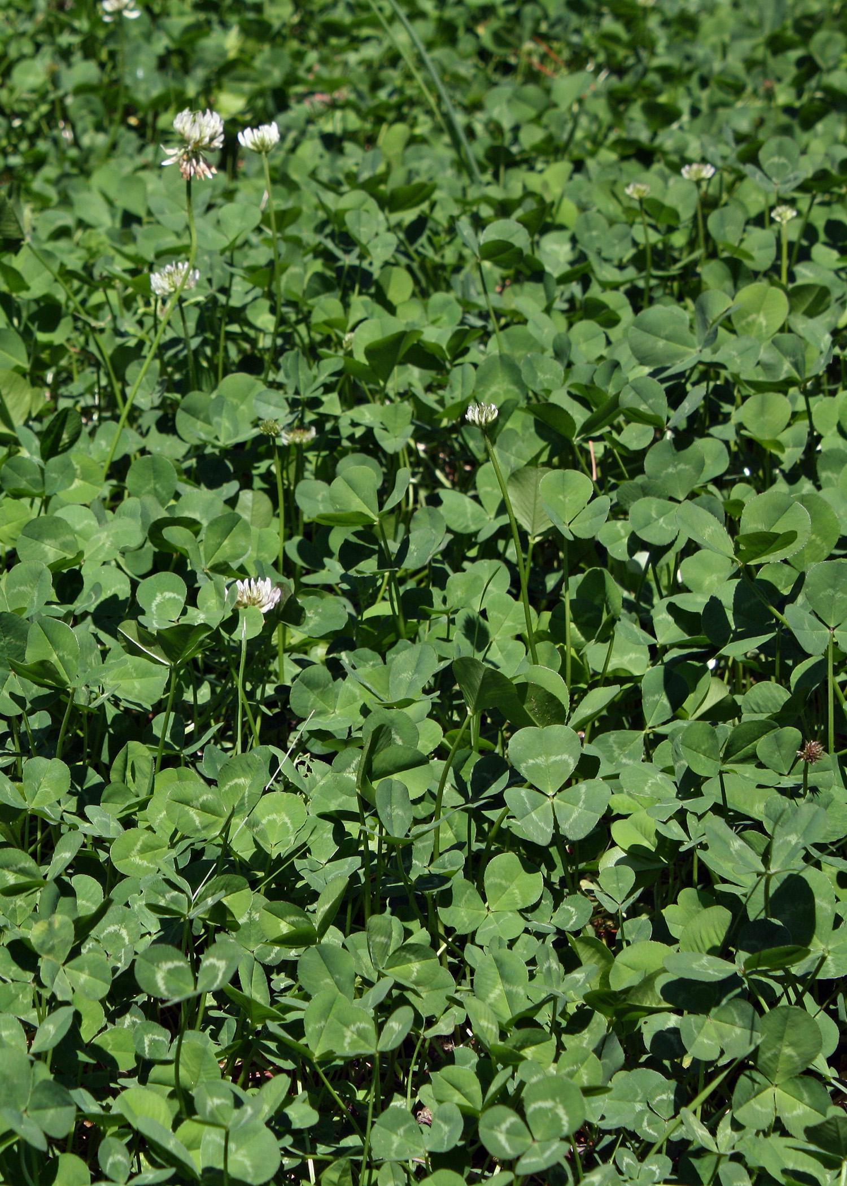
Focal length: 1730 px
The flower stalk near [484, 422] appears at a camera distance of 18.1 inches.
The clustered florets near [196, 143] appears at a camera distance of 21.1 inches.
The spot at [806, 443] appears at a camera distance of 20.6 inches.
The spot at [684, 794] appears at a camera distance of 17.6 inches.
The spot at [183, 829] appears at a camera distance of 17.2 inches.
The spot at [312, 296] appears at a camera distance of 23.5 inches.
